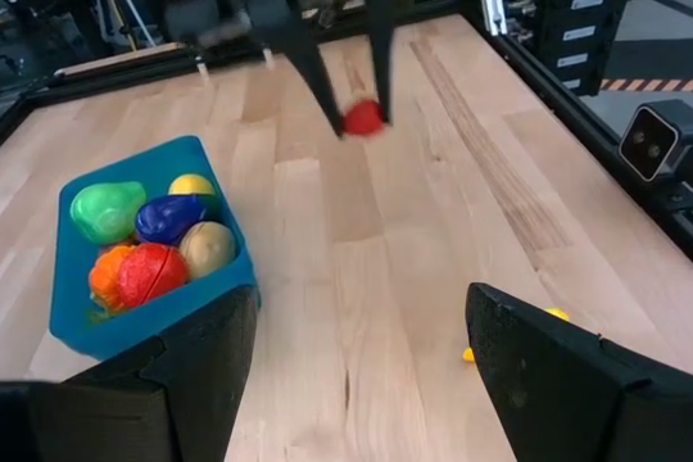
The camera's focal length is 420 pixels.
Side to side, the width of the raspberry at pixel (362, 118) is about 2 centimetres.
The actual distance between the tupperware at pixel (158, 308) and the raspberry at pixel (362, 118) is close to 16 centimetres.
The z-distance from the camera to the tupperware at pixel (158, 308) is 24 centimetres.
